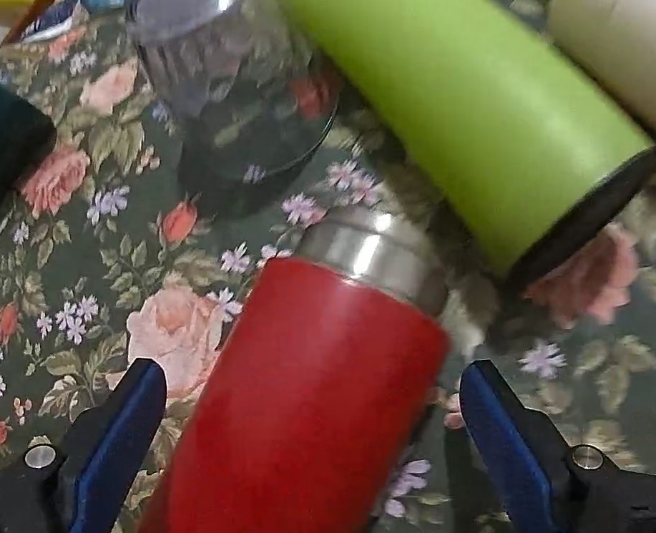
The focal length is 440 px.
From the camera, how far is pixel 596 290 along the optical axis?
5.80 inches

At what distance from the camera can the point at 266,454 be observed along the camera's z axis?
0.10m

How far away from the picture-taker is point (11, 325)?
203mm

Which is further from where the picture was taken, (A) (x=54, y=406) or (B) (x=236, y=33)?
(A) (x=54, y=406)

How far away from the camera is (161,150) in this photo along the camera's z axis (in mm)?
214

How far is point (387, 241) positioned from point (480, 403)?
0.157 feet

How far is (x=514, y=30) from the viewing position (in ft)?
0.40

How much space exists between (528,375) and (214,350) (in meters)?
0.12

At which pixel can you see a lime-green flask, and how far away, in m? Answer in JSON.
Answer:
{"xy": [457, 94], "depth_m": 0.123}

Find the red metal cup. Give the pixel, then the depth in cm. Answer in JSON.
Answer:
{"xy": [300, 423], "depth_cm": 9.9}

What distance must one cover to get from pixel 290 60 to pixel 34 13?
768 millimetres

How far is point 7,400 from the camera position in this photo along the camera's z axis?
0.19m

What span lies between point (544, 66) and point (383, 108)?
0.06 meters

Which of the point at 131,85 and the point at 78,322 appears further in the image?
the point at 131,85

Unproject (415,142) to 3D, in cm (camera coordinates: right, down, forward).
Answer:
(3.0, -4.2, 14.6)

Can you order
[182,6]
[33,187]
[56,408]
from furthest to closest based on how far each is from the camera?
[33,187] > [56,408] > [182,6]

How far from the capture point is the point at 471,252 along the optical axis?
0.534 feet

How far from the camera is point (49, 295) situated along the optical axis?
0.664 feet

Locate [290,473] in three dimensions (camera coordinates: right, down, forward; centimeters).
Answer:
(-0.8, 4.9, 9.7)
